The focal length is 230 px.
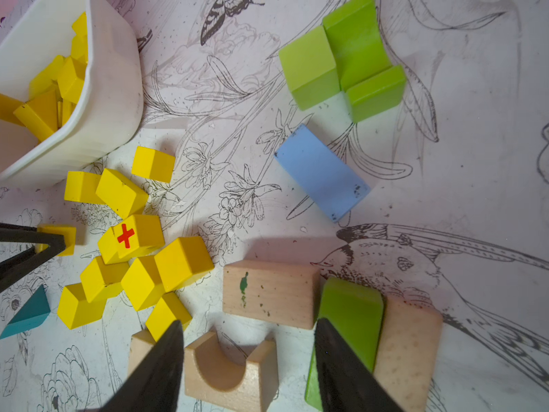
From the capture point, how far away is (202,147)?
20.5 centimetres

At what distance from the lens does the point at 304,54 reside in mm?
146

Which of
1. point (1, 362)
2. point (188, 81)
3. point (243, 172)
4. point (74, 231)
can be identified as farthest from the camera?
point (1, 362)

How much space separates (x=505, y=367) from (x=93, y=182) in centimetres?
34.1

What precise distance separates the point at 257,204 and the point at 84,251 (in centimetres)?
23.0

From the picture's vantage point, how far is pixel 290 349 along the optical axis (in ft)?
0.54

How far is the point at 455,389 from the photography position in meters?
0.14

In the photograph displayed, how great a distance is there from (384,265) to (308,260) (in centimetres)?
4.6

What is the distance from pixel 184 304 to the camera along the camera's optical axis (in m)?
0.20

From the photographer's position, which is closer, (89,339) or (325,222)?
(325,222)

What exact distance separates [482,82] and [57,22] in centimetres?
39.2

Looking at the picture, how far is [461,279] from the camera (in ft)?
0.46

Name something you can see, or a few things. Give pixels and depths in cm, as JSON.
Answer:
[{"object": "tan arch block", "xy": [227, 370], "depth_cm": 16.7}]

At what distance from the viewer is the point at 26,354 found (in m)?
0.28

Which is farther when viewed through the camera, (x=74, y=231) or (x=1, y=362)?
(x=1, y=362)

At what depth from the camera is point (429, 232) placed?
145 mm

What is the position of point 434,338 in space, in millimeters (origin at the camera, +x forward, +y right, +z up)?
(128, 79, -62)

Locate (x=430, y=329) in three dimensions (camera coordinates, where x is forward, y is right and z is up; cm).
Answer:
(12.9, 7.8, -5.8)
